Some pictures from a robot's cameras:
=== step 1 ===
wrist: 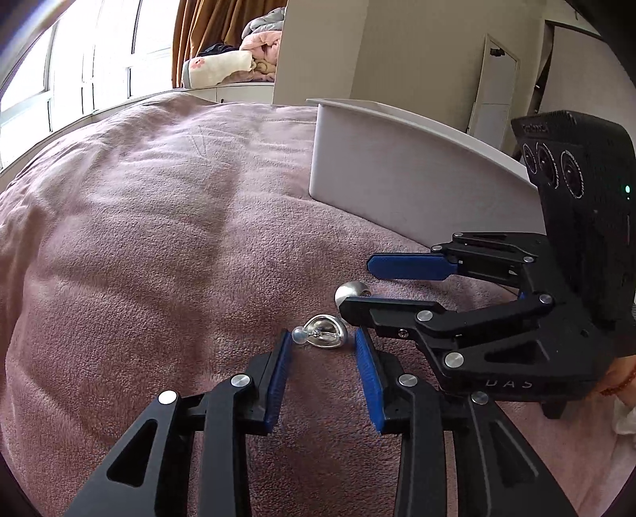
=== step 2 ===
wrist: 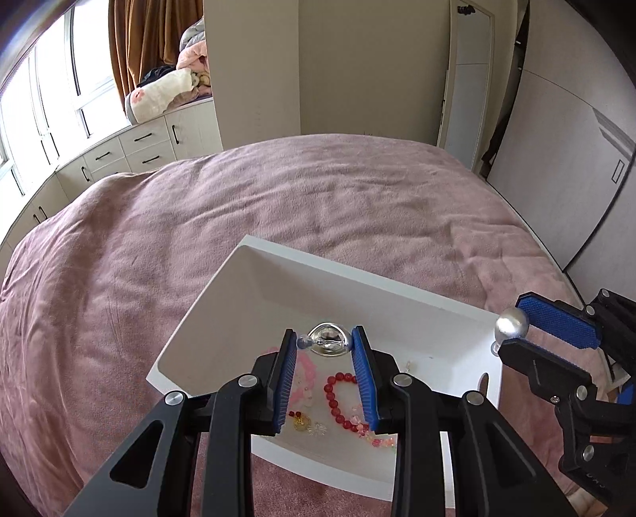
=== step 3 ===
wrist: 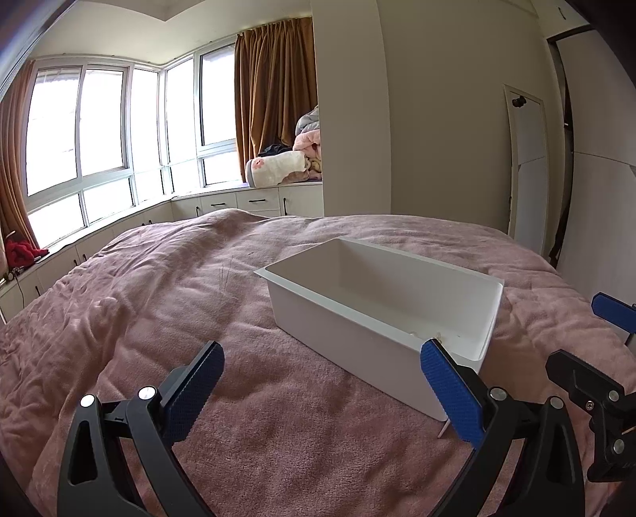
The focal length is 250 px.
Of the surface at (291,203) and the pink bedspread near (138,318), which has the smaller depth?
pink bedspread near (138,318)

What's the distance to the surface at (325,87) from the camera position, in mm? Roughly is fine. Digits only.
1028

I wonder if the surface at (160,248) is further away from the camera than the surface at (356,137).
No

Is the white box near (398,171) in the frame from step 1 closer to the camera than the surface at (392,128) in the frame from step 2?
Yes

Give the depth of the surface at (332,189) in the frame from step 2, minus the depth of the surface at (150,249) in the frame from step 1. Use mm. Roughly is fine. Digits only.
311

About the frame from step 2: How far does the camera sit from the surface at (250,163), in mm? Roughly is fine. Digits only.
509

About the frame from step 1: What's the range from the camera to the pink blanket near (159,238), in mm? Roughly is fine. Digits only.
132

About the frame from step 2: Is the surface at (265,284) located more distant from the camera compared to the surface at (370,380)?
Yes

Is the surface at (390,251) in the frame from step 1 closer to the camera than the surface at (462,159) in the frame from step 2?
Yes

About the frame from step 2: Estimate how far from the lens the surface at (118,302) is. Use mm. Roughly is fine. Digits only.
276

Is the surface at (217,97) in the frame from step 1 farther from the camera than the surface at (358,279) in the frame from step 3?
Yes

